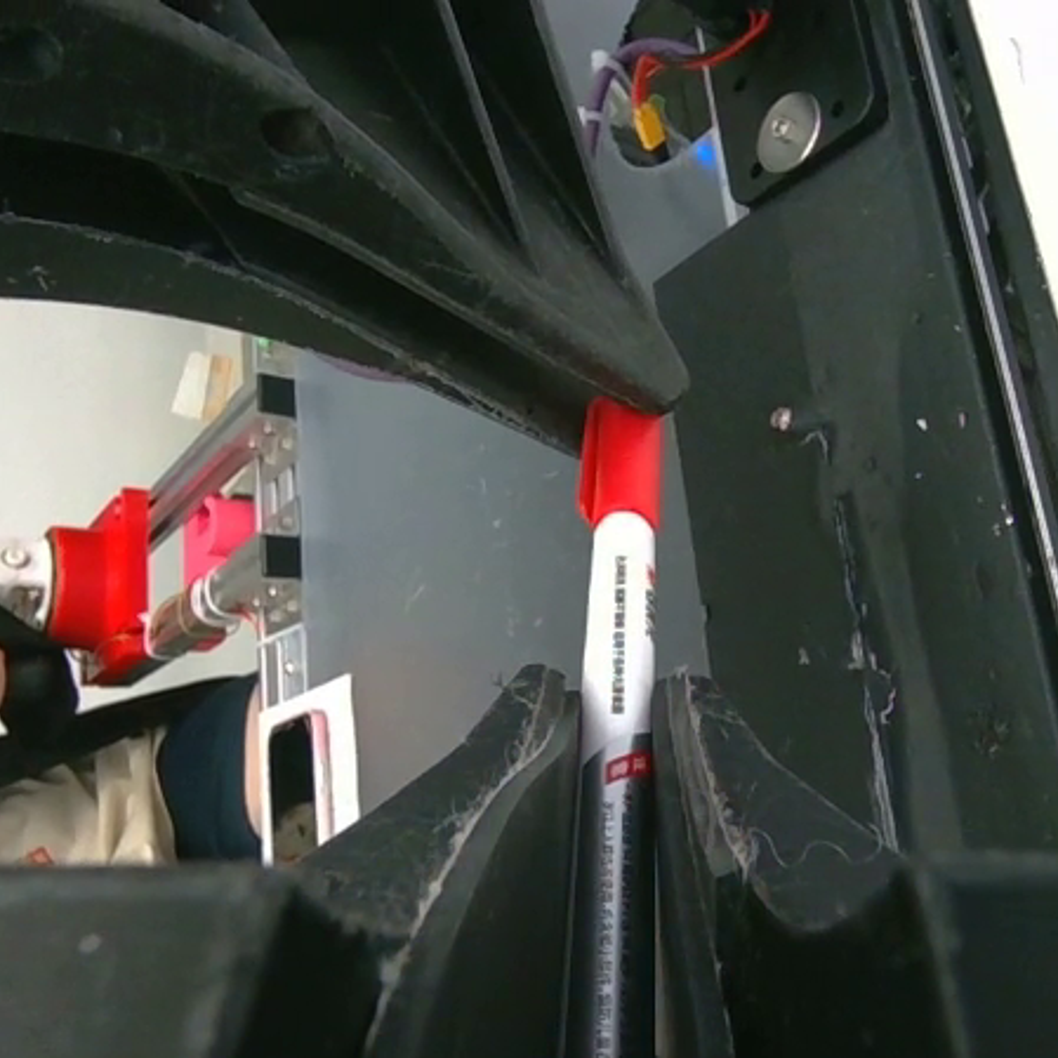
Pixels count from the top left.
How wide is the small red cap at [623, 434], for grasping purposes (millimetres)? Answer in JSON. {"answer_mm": 14}
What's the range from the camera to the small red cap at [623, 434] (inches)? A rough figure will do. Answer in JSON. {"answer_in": 7}
